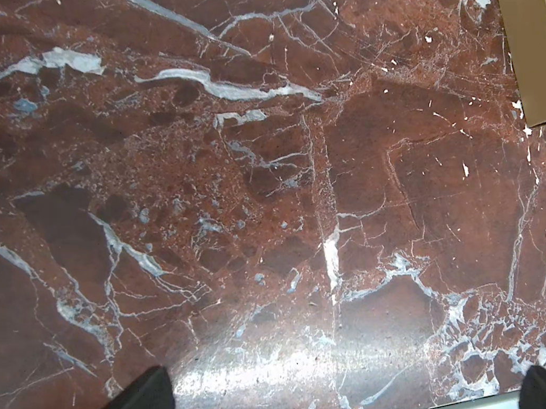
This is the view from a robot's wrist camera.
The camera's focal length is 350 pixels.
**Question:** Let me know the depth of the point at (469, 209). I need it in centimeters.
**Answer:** 28.3 cm

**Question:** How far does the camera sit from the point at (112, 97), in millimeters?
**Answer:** 253 mm

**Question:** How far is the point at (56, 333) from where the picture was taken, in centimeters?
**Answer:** 24.3 cm

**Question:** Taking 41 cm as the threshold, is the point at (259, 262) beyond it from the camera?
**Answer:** no

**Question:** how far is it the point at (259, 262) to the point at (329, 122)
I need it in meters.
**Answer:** 0.111 m

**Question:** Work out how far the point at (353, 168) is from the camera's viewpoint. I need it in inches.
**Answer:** 10.7 in

